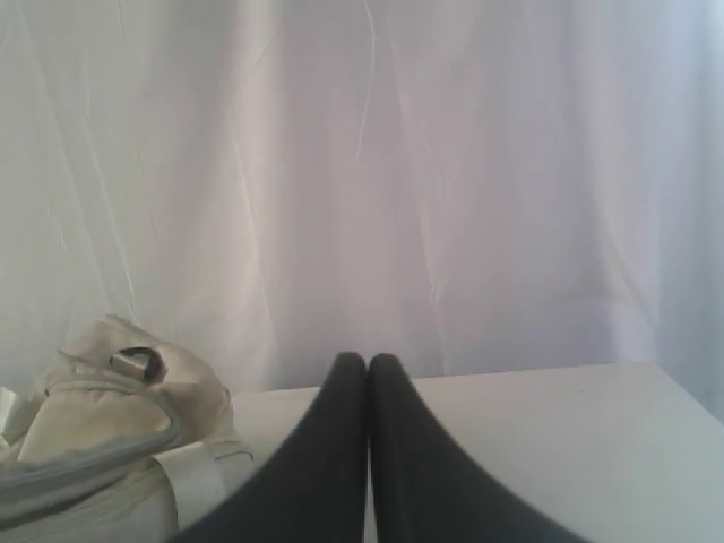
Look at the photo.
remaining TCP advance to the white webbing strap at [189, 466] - 21.5cm
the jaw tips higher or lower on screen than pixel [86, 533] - higher
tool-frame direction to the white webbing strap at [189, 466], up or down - down
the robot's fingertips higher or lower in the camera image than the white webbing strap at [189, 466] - higher
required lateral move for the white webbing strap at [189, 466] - left
